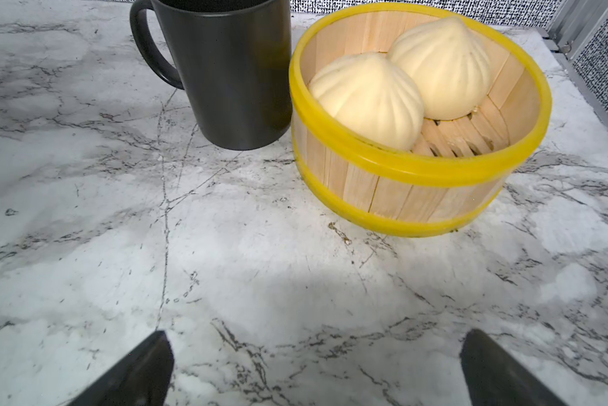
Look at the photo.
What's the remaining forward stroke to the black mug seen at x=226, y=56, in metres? Around 0.121 m to go.
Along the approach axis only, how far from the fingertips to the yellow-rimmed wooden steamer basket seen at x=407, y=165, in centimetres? 7.2 cm forward.
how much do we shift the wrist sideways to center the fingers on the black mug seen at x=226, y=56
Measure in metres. 0.055 m to the left, roughly.
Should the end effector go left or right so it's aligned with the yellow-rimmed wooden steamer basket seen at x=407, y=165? Looks like right.
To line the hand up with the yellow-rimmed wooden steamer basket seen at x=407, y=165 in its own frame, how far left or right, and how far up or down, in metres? Shift 0.044 m to the right and 0.031 m up.
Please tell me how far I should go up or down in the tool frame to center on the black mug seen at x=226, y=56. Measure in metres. The up/down move of the end effector in its own frame that lines it up with the black mug seen at x=226, y=56 is 0.074 m up.
